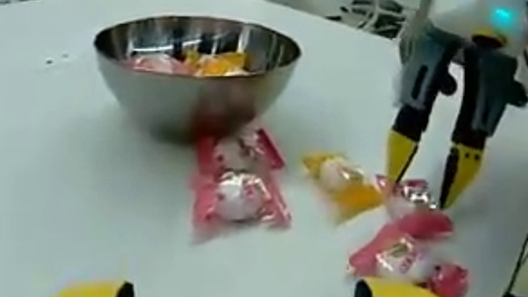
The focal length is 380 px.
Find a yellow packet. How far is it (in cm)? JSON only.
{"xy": [344, 182], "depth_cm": 29.7}
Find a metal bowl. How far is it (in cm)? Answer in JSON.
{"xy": [174, 105], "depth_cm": 29.9}
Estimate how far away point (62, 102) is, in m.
0.41
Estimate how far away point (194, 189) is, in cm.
29.9
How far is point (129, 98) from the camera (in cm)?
31.1
